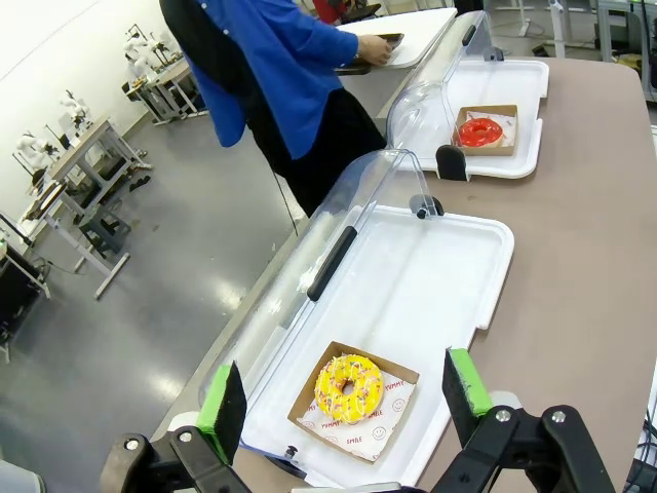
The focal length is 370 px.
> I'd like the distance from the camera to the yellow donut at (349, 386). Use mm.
About 473 mm.
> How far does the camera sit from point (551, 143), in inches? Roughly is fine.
About 24 in from the camera.
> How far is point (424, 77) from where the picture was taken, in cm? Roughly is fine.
Maybe 59 cm.
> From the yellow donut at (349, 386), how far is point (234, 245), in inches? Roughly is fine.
Estimated: 80 in.
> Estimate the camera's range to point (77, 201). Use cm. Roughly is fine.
It's about 409 cm away.
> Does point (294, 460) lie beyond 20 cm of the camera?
yep
